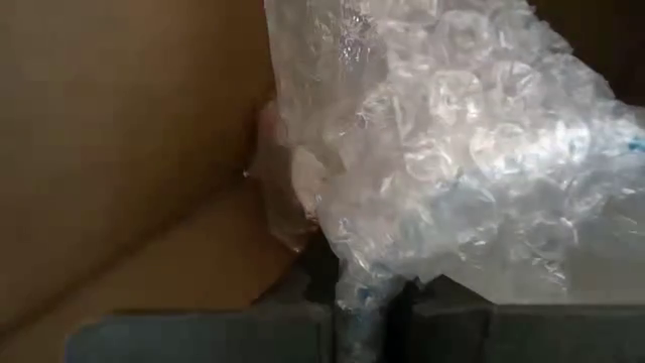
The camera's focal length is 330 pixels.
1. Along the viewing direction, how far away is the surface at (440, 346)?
Maybe 4.8 cm.
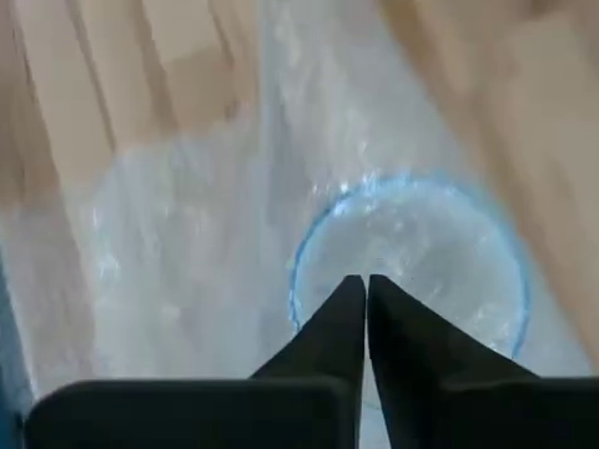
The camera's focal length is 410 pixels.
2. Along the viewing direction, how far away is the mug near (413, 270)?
Maybe 24.0 cm.
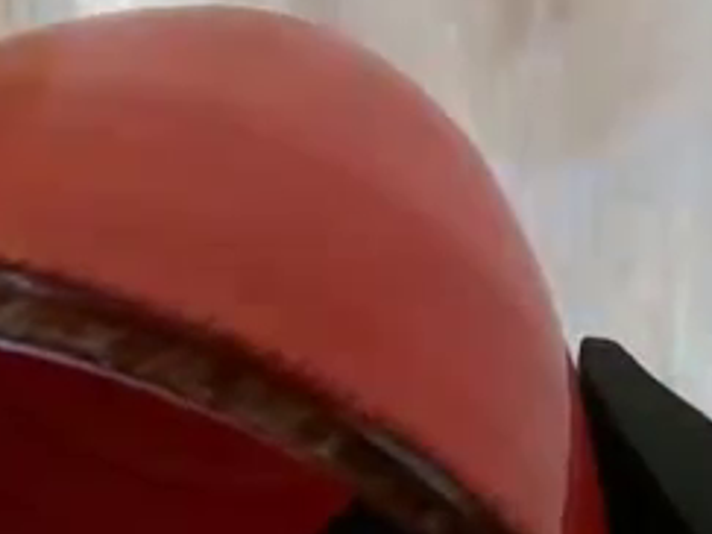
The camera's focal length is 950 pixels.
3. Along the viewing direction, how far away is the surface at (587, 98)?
Maybe 19.1 cm.
